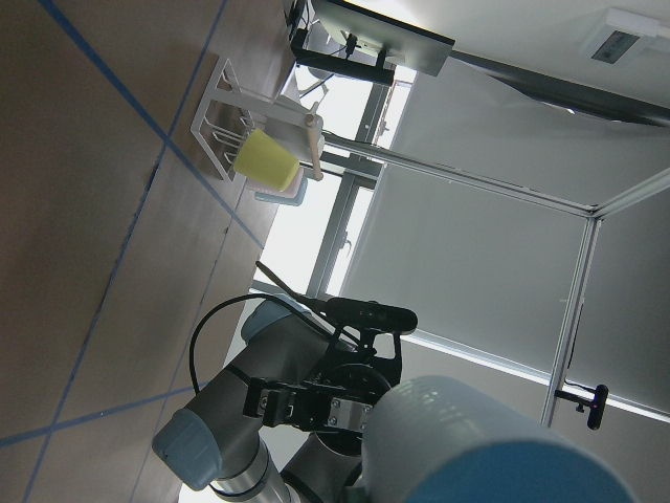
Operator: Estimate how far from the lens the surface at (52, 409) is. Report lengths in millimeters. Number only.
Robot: 588
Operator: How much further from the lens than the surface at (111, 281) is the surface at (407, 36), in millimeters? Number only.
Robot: 408
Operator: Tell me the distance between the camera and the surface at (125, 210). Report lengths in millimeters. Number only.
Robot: 616
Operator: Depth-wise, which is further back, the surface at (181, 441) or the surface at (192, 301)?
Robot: surface at (192, 301)
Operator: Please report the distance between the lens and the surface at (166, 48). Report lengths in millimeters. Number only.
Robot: 598
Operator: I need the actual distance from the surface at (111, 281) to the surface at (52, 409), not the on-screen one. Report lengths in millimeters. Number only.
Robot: 167
